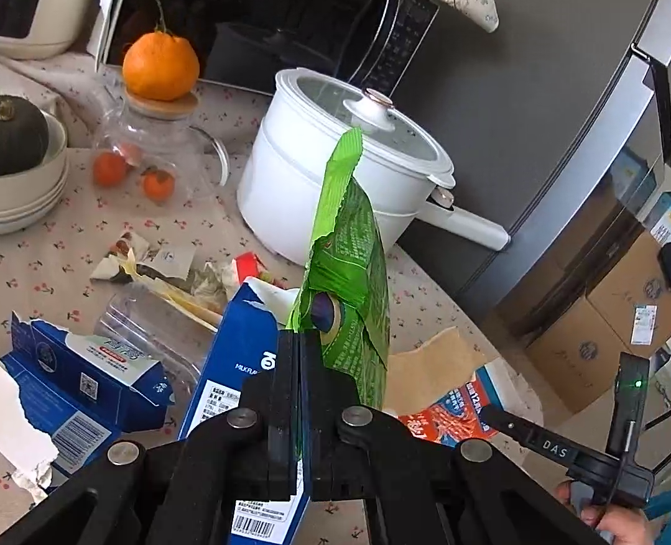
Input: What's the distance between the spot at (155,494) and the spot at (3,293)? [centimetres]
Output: Roughly 30.0 cm in a straight line.
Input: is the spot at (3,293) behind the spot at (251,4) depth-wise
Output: no
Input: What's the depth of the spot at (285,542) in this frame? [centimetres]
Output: That's 20.1 cm.
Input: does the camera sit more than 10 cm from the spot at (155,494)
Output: no
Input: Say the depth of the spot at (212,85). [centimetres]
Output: The spot at (212,85) sits about 47.7 cm away.
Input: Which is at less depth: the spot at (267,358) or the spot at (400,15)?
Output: Should be the spot at (267,358).
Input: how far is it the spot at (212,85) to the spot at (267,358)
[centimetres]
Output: It comes to 42.8 cm.
